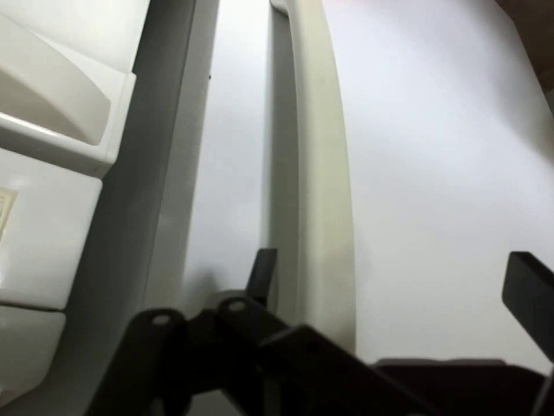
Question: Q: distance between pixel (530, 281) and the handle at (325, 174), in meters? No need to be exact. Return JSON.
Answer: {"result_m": 0.10}

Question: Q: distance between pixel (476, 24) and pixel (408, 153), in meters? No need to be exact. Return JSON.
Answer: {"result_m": 0.47}

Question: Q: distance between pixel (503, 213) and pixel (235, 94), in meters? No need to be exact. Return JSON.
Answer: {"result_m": 0.32}

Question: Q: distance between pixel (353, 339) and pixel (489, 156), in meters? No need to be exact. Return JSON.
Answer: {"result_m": 0.38}

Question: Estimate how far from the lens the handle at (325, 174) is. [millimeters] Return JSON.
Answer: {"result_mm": 198}

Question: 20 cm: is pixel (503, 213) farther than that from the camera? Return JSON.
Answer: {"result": true}

